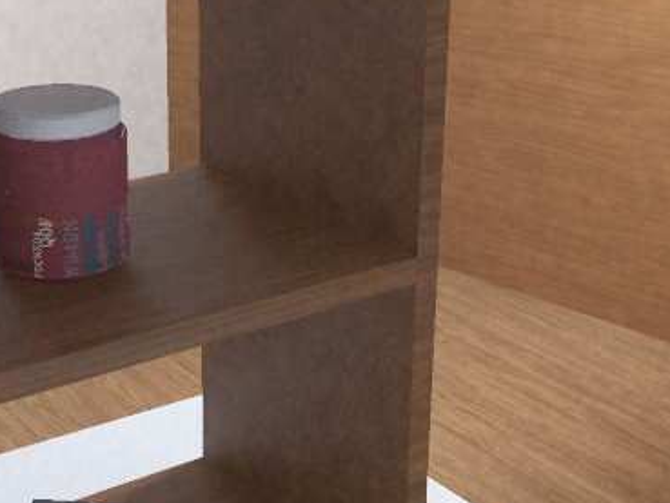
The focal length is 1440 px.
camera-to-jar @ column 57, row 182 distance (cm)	81.3
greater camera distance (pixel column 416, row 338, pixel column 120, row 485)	pixel column 120, row 485
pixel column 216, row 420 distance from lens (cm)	112.7
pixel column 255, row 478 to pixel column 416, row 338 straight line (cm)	24.3
